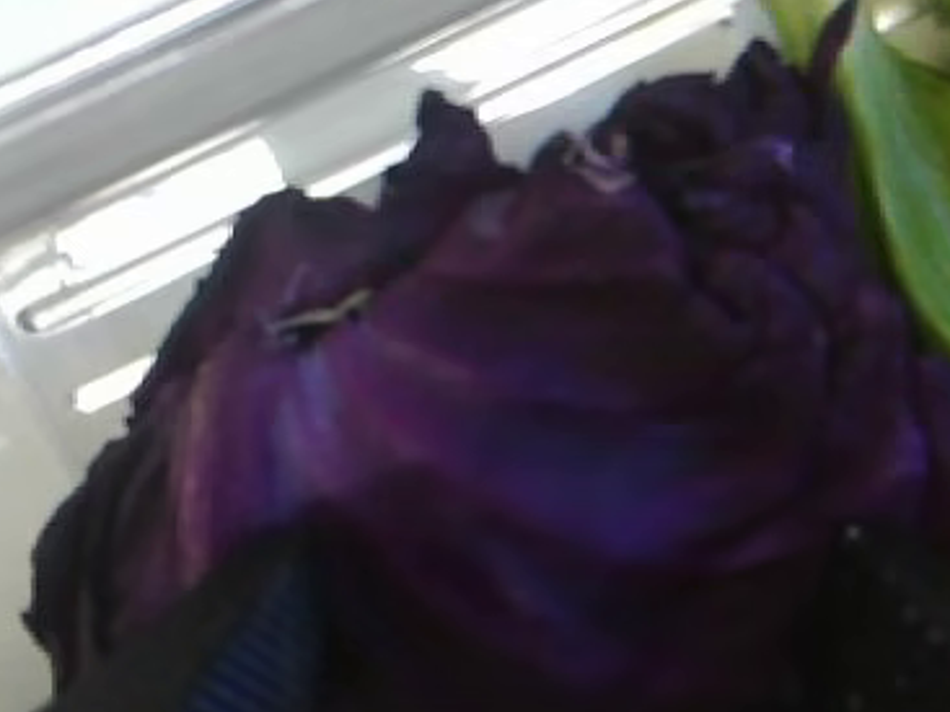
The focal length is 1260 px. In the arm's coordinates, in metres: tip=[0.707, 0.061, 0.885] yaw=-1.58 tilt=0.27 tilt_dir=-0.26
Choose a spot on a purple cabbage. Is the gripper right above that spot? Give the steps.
Purple cabbage: at (578, 397)
Where the gripper would land: (577, 616)
Error right in the image ≈ 0.000 m
Error up in the image ≈ 0.022 m
Image right, in the arm's axes = (cos(yaw), sin(yaw)) = (cos(-1.58), sin(-1.58)) = (-0.009, -1.000)
Image up, in the arm's axes = (-sin(yaw), cos(yaw)) = (1.000, -0.009)
Move = error right * image right + error up * image up = 0.000 * (-0.009, -1.000) + 0.022 * (1.000, -0.009) = (0.022, 0.000) m
Target = tip + move = (0.707, 0.061) + (0.022, 0.000) = (0.729, 0.061) m
Length of the move = sqrt(0.022^2 + 0.000^2) = 0.022 m
Lined up (within 0.02 m)? 0.022 >= 0.02, so no
